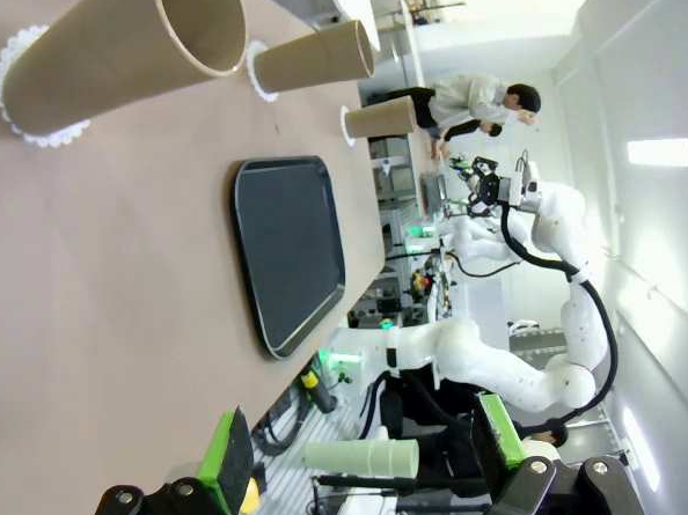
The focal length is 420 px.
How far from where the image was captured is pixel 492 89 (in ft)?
7.699

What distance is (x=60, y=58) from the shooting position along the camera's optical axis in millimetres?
174

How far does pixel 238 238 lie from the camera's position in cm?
48.0

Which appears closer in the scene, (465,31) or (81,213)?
(81,213)

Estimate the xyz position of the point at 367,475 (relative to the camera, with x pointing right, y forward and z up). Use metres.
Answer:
(0.053, 0.843, -0.476)

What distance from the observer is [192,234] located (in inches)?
15.99

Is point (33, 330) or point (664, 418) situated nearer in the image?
point (33, 330)

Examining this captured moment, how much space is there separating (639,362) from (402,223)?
243.2 centimetres

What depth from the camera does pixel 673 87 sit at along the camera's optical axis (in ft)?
6.128

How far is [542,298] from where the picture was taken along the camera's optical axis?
15.880 ft

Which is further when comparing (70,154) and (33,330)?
(70,154)

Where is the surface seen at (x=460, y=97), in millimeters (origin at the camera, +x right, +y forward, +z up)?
(732, 2463, 1002)

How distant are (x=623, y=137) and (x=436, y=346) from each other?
2966 millimetres

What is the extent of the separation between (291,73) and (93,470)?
52.3 centimetres

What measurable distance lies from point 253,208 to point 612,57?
3.429 metres

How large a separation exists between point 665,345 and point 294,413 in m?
2.947

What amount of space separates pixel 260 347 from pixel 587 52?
3.975 metres

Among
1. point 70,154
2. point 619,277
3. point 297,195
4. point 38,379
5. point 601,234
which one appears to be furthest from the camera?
point 601,234

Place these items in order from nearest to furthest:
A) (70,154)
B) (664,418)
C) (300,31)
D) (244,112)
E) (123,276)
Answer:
(70,154)
(123,276)
(244,112)
(300,31)
(664,418)

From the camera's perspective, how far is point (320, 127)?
793mm

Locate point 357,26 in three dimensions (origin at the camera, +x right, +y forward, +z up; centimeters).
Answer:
(1.9, 50.2, 30.6)

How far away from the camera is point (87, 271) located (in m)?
0.277

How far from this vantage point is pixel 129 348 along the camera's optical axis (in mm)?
309
